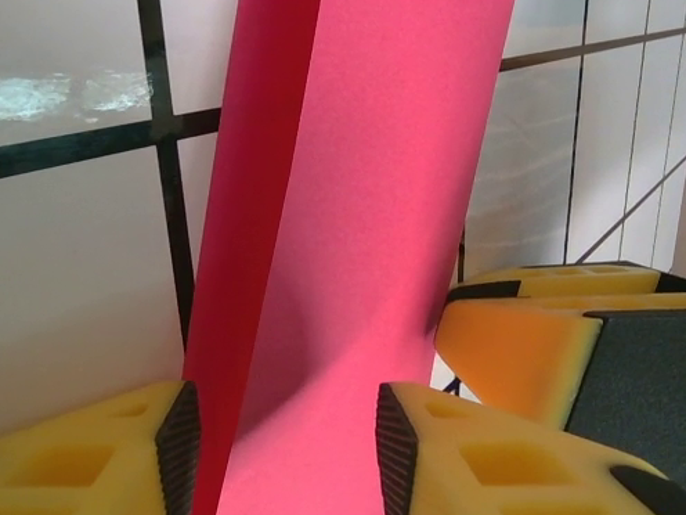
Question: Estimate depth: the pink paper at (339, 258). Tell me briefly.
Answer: 4.2 inches or so.

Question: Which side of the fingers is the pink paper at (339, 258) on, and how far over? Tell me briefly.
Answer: About 0.4 inches to the right.

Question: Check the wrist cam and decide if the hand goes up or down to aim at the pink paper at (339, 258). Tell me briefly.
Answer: Up, toward the pink paper at (339, 258).

